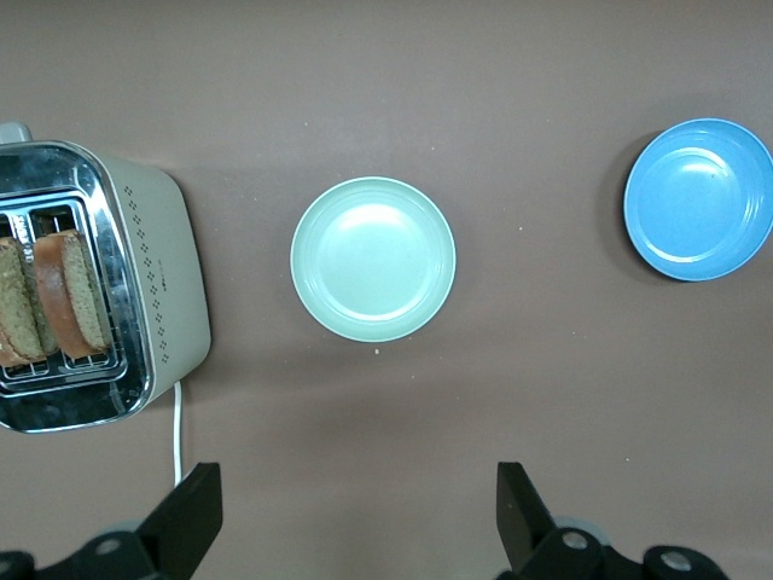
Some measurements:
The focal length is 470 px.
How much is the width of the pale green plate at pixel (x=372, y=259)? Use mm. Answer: 200 mm
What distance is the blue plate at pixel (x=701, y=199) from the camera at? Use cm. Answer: 58.6 cm
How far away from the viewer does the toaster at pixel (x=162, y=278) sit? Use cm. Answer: 45.6 cm
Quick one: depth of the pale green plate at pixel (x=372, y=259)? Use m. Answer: 0.581 m
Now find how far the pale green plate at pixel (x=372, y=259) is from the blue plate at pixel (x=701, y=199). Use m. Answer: 0.422 m
